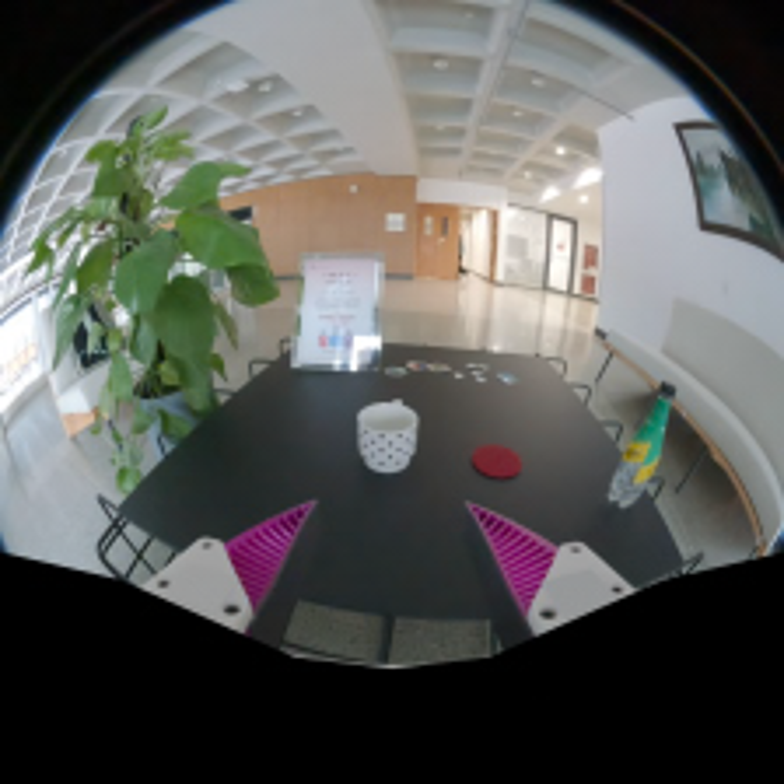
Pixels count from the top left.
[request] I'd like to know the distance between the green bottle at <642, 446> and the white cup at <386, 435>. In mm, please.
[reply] 384 millimetres
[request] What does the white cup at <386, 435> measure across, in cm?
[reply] 8.7 centimetres
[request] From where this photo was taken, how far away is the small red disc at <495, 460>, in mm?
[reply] 489 millimetres
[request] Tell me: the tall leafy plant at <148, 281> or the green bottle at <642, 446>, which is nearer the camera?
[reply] the green bottle
